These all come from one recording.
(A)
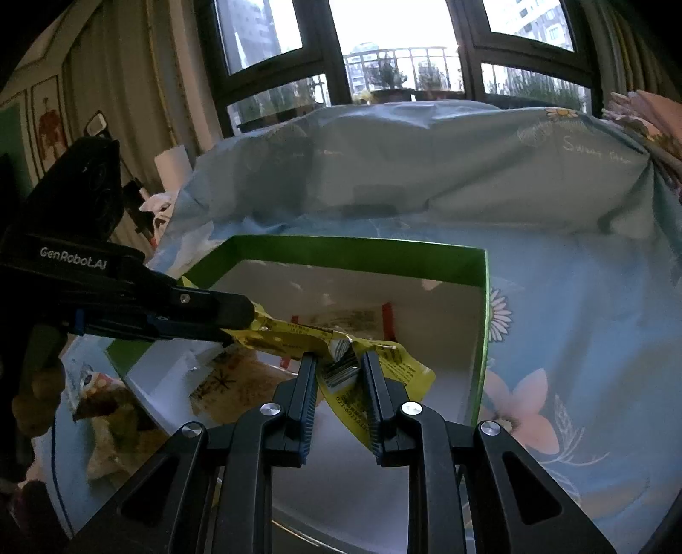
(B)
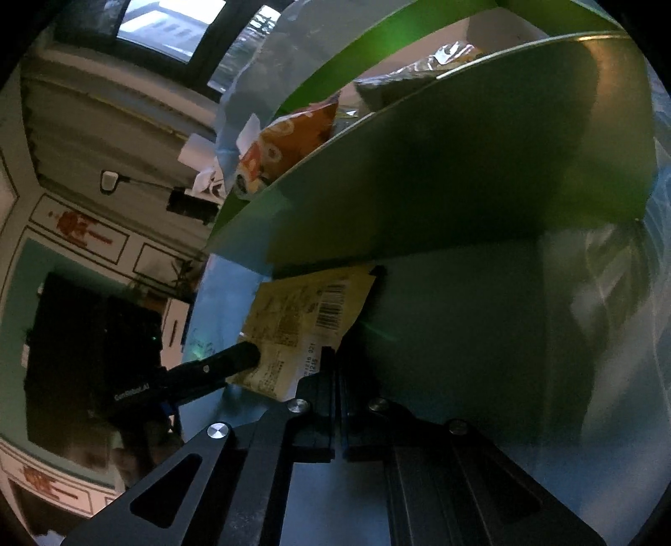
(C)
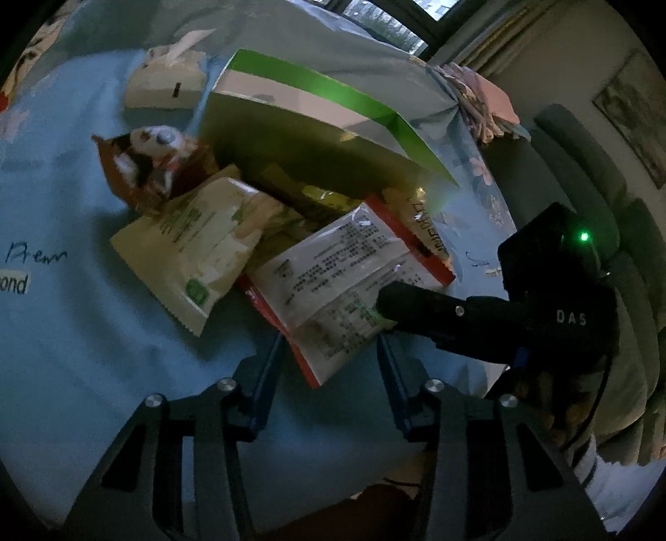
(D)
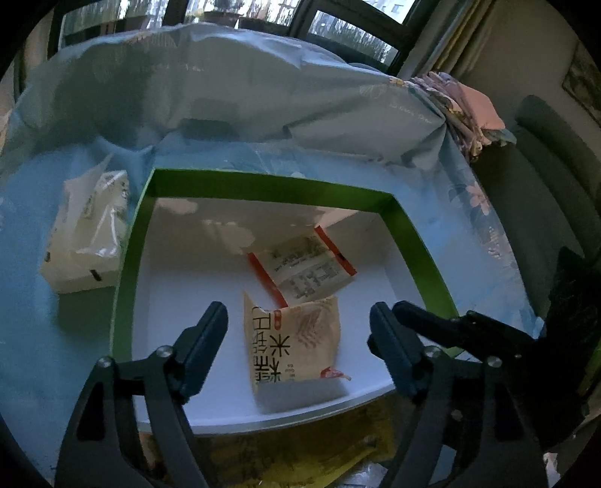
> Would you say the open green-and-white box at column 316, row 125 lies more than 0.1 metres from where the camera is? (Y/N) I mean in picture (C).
Y.
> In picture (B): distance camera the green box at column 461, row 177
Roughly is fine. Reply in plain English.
I'd say 0.06 metres.
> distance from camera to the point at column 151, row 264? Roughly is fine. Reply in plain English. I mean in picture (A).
I'd say 0.47 metres.
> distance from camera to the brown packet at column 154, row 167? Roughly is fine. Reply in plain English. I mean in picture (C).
It's roughly 0.10 metres from the lens.
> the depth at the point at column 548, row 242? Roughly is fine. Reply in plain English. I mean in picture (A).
0.27 metres from the camera.
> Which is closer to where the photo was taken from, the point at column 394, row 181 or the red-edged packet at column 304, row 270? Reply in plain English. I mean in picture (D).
Going with the red-edged packet at column 304, row 270.
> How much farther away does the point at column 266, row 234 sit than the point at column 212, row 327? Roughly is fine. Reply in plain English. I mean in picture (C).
My estimate is 0.03 metres.
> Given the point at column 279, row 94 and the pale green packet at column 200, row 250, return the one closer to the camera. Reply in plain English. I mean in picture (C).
It's the pale green packet at column 200, row 250.
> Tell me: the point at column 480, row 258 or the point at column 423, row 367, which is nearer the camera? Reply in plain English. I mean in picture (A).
I'd say the point at column 423, row 367.
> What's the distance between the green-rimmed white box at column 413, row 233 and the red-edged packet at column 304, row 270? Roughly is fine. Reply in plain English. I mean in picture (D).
Straight line: 0.13 metres.
